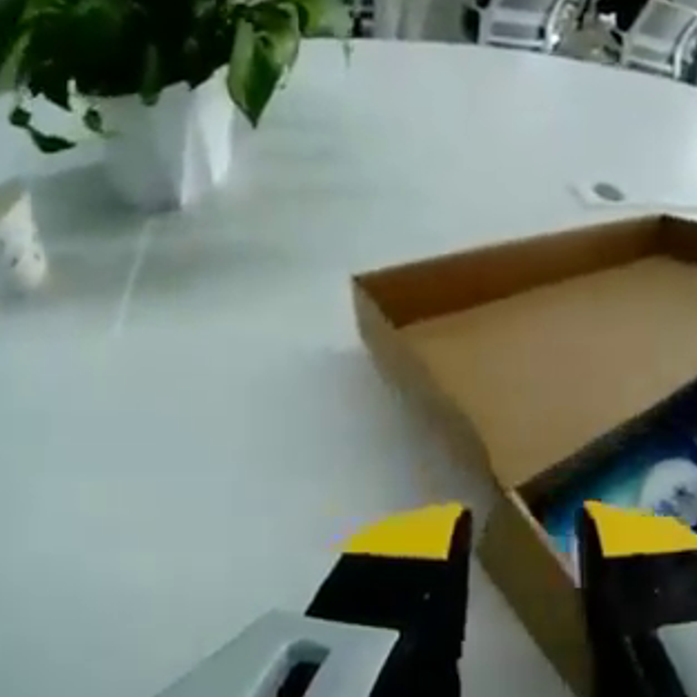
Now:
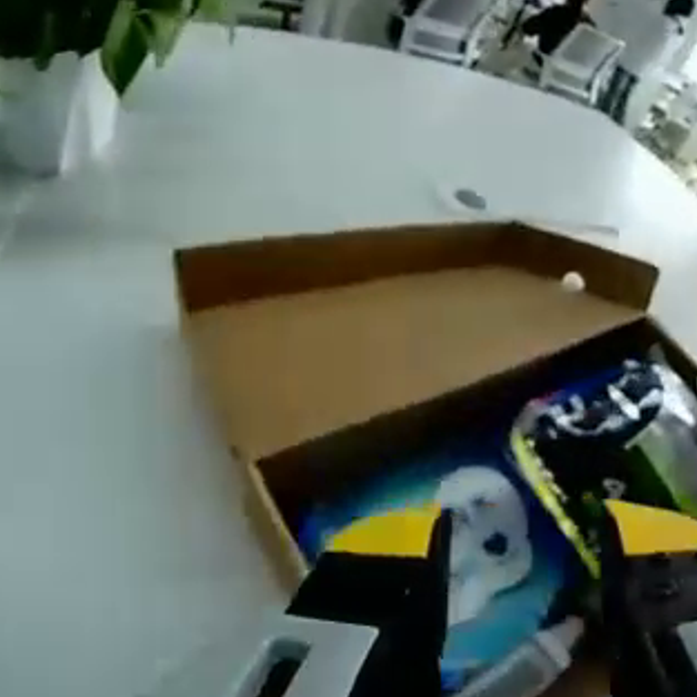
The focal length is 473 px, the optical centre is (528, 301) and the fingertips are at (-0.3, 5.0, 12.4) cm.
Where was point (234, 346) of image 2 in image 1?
[453, 364]
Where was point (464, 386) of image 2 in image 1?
[681, 387]
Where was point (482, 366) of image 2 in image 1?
[689, 363]
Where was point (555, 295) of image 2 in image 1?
out of view
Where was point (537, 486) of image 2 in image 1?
out of view
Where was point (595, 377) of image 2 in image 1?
out of view
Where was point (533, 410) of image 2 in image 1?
out of view
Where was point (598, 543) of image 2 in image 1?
out of view
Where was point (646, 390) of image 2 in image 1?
out of view
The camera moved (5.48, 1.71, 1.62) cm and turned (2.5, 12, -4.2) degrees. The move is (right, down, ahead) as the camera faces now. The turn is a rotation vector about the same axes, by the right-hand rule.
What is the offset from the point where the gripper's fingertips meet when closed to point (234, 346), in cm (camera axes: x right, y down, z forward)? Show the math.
Match in image 1: (453, 364)
Lens distortion: too large to triangulate
Depth ≈ 21.9 cm
Right of the camera ≈ -15.8 cm
Down from the camera ≈ 2.4 cm
From the fingertips = (right, down, depth) - fingertips = (-15.8, 2.4, 21.9) - (-0.3, 5.0, 12.4) = (-15.5, -2.6, 9.5) cm
Between the fingers? no
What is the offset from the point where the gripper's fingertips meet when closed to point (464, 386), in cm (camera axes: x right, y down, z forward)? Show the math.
Match in image 1: (681, 387)
Lens distortion: too large to triangulate
Depth ≈ 22.4 cm
Right of the camera = (x - centre x) · depth / focal length = (464 - 528) · 22.4 / 473 = -3.0 cm
Down from the camera = (y - centre y) · depth / focal length = (386 - 301) · 22.4 / 473 = 4.0 cm
From the fingertips = (right, down, depth) - fingertips = (-3.0, 4.0, 22.4) - (-0.3, 5.0, 12.4) = (-2.7, -1.0, 10.0) cm
Between the fingers? no
